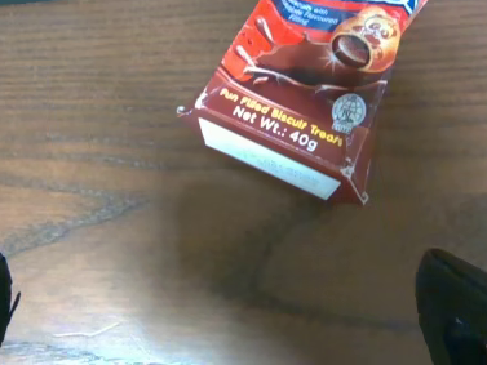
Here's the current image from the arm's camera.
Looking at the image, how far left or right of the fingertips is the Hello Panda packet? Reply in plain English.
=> The left/right gap between the gripper fingers and the Hello Panda packet measures 2.5 cm right.
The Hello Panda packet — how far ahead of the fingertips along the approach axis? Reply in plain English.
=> The axial distance from the jaws to the Hello Panda packet is 5.9 cm.
